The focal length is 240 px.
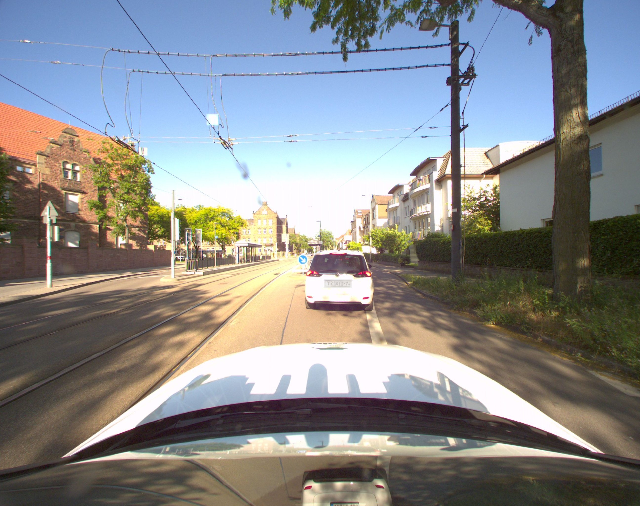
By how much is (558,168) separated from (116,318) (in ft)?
33.9

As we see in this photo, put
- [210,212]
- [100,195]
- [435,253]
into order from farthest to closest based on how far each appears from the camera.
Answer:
[210,212] > [100,195] > [435,253]

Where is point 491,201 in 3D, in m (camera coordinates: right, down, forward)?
(13.43, -3.97, 19.27)

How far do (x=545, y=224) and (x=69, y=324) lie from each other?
20639mm

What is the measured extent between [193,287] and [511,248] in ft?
46.6

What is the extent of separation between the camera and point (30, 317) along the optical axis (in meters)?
6.31

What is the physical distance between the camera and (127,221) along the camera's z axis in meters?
36.4

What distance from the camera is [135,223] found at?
122ft

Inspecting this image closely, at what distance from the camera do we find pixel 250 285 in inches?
458

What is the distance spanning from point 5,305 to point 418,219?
100ft

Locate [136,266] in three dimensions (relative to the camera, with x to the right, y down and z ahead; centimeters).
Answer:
(-2077, 161, 2648)

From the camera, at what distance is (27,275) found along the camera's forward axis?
15244mm

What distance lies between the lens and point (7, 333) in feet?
16.6

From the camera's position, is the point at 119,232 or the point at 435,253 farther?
the point at 119,232

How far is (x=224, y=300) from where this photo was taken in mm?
8051

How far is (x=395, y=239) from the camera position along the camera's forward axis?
90.5ft

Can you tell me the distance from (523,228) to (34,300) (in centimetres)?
1886

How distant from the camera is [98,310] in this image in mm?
6909

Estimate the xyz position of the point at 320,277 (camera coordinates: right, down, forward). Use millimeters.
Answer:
(-99, 639, 5970)

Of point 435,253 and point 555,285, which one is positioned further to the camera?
point 435,253

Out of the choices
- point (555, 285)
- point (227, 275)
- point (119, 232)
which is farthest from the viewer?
point (119, 232)

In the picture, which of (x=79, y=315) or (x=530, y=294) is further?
(x=79, y=315)

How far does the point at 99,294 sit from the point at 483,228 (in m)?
21.2
